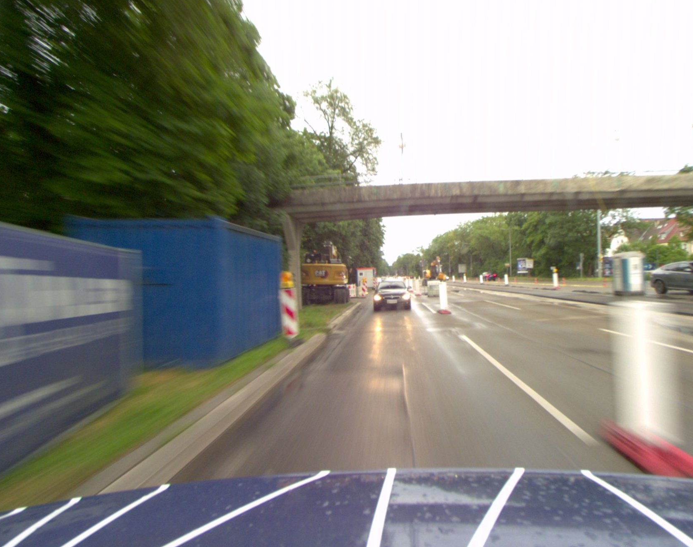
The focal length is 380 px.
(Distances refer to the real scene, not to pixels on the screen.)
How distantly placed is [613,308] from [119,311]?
54.2 feet

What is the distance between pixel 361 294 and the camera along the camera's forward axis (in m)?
30.1

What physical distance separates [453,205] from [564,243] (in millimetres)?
48039

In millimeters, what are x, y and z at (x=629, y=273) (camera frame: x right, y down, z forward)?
(14641, 5, 17786)

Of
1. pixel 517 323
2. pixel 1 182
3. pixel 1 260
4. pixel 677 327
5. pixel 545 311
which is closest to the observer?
pixel 1 260

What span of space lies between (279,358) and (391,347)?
2721mm

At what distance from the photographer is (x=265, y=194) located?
16459 millimetres

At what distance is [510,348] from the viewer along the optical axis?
306 inches

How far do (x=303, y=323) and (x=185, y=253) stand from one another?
664cm

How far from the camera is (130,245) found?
6211mm

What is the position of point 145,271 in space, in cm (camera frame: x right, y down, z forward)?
(-298, -2, 617)

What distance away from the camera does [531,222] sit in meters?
58.8

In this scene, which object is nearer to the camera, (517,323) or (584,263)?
(517,323)

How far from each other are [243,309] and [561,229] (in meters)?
54.5

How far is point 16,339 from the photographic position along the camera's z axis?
10.5ft

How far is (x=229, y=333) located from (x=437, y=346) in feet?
15.1

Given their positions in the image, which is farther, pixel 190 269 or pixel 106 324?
pixel 190 269

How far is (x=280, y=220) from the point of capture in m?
15.9

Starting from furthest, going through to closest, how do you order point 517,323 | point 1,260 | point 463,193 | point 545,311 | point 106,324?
point 463,193, point 545,311, point 517,323, point 106,324, point 1,260

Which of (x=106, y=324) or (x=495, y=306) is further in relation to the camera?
(x=495, y=306)

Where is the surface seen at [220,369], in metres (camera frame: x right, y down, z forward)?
(-1.88, 1.49, 6.10)

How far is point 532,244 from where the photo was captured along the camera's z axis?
64.8 metres

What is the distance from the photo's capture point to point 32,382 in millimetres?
3341
